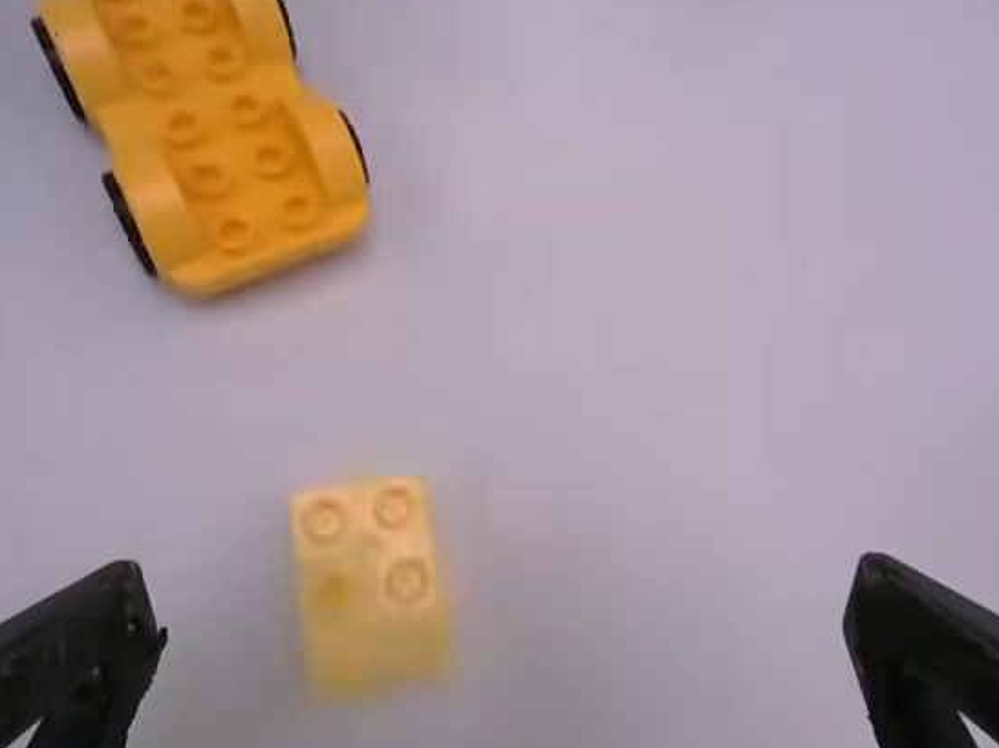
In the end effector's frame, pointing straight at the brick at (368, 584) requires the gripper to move down.
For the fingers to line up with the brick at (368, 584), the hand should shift 2.9 cm left.
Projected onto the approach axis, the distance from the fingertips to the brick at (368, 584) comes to 4.6 cm.
